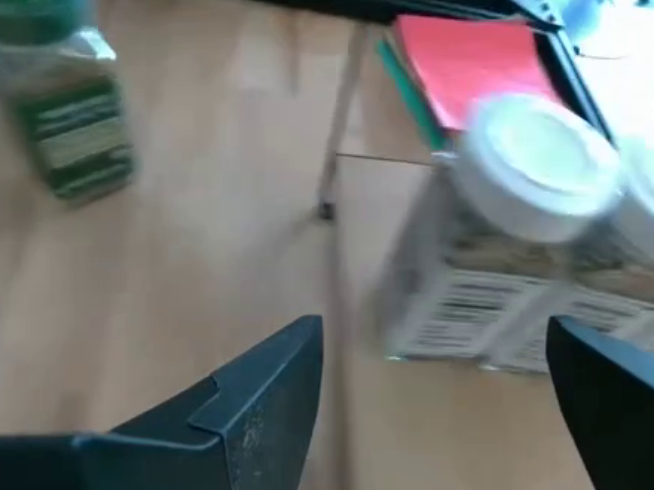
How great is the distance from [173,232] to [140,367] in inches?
2.93

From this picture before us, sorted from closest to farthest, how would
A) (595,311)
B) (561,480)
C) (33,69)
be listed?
(595,311)
(561,480)
(33,69)

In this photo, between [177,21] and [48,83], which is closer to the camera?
[48,83]

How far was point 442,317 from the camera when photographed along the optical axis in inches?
6.22

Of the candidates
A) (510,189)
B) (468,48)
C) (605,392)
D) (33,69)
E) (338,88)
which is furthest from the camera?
(468,48)

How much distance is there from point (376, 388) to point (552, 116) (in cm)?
11.8

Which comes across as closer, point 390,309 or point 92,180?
point 390,309

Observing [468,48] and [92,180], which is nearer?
[92,180]

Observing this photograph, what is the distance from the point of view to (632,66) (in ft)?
6.877

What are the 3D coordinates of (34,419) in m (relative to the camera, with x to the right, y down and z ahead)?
(-0.116, 0.071, 0.209)

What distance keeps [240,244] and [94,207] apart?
0.251ft

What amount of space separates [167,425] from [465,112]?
326 mm

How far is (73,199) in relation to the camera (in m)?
0.261

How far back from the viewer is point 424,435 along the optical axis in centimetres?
18.0

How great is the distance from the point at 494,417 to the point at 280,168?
19.2 centimetres

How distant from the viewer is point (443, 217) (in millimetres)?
135

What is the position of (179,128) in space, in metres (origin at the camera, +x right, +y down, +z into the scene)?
(-0.089, -0.071, 0.311)

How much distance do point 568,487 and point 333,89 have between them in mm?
291

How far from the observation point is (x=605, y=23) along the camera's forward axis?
7.488 ft

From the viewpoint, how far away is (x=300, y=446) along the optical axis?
0.090m

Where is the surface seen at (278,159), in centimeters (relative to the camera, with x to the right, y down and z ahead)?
(-2.9, -5.3, 31.0)

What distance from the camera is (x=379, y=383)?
189 millimetres

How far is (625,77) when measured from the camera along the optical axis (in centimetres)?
202.4
